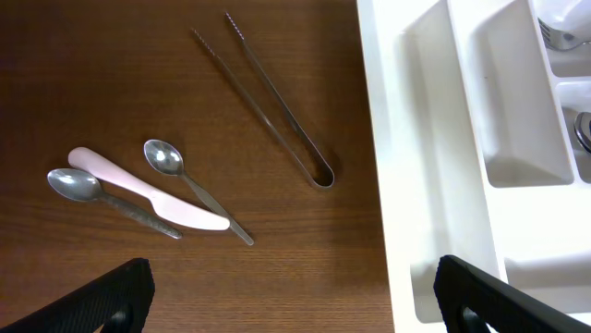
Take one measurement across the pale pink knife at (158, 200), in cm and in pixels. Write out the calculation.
Actual span ≈ 16.7 cm
Opposite edges: (69, 155), (218, 230)
Span in pixels = √((218 − 69)² + (230 − 155)²) = 167 px
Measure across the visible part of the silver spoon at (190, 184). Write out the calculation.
Actual span ≈ 13.9 cm
Opposite edges: (147, 141), (251, 245)
Span in pixels = √((251 − 147)² + (245 − 141)²) = 147 px
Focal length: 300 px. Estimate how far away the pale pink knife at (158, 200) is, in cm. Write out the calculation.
Distance from the camera = focal length × actual span / span in pixels = 300 × 16.7 / 167 = 30.0 cm
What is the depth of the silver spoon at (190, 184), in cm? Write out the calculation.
Distance from the camera = focal length × actual span / span in pixels = 300 × 13.9 / 147 = 28.4 cm
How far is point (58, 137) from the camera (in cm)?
30.2
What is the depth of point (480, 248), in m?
0.26
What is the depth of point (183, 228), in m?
0.29
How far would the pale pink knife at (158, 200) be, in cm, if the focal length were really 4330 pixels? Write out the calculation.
Distance from the camera = focal length × actual span / span in pixels = 4330 × 16.7 / 167 = 433.0 cm
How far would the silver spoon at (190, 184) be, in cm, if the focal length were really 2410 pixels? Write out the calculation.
Distance from the camera = focal length × actual span / span in pixels = 2410 × 13.9 / 147 = 227.9 cm
